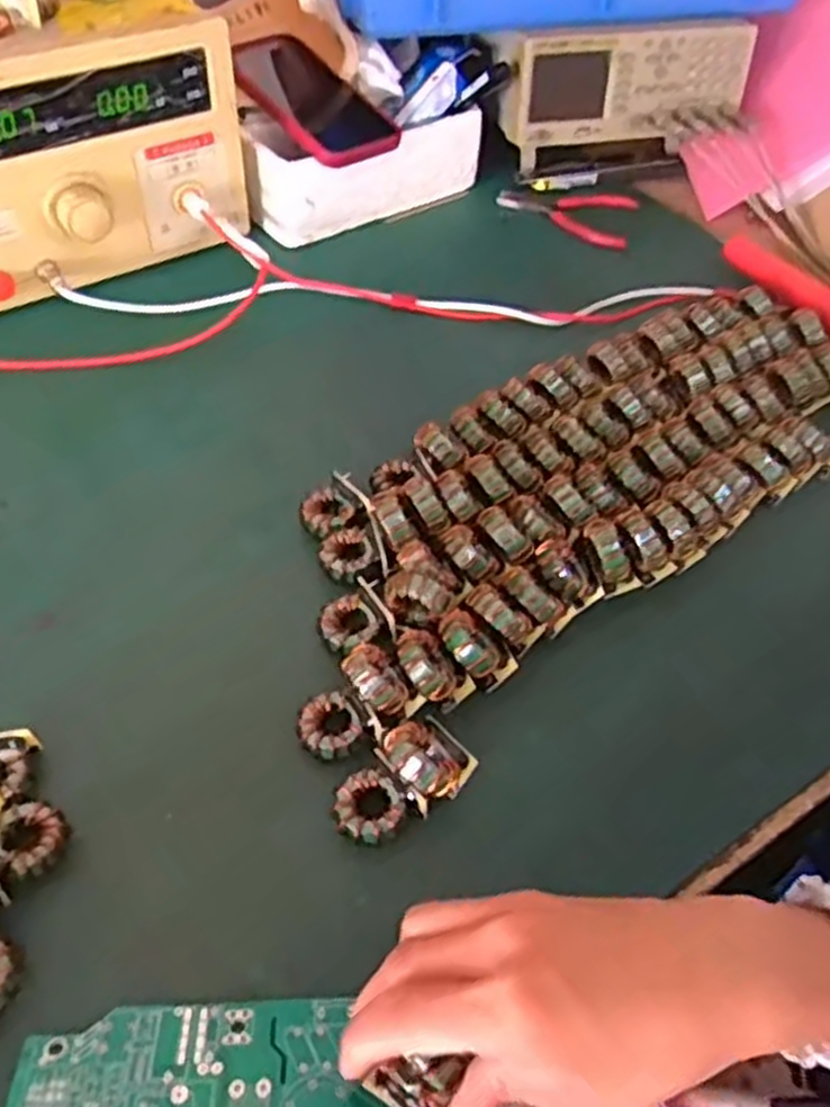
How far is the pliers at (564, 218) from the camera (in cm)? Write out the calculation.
Opposite edges: (506, 191), (629, 210)
Real span across the line of sight ≈ 11.1 cm
Span in the image = √((629 - 506)² + (210 - 191)²) = 124 px
Focal length ≈ 870 px
Distance from the camera = focal length · real span / span in the image = 870 · 11.1 / 124 = 77.9 cm
